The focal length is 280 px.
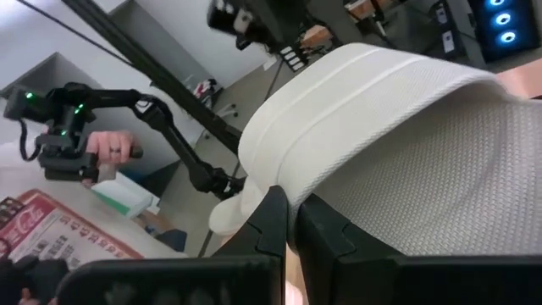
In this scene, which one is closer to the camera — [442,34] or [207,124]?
[207,124]

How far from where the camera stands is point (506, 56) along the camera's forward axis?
1510mm

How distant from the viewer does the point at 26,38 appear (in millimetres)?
3162

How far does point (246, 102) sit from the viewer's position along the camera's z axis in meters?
3.802

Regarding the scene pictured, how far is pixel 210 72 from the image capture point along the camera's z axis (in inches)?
176.53

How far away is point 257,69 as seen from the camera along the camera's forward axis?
175.04 inches

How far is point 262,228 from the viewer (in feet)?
0.233

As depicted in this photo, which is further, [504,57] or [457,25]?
[504,57]

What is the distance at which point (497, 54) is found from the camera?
1514mm

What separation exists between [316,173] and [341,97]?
0.123ft

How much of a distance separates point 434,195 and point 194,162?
29.66 inches

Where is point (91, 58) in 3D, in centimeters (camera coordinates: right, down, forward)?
(-230.3, -118.4, 351.4)

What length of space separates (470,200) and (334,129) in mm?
88

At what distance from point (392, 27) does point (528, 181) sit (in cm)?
272.5

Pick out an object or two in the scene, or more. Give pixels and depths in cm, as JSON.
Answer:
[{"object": "strap", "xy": [364, 93], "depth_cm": 10.6}, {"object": "sole", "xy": [339, 199], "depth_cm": 14.9}]

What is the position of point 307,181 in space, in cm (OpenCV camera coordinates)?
(1.3, 1.0, 9.2)

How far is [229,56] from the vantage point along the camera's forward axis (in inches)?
166.73

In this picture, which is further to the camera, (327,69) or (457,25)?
(457,25)
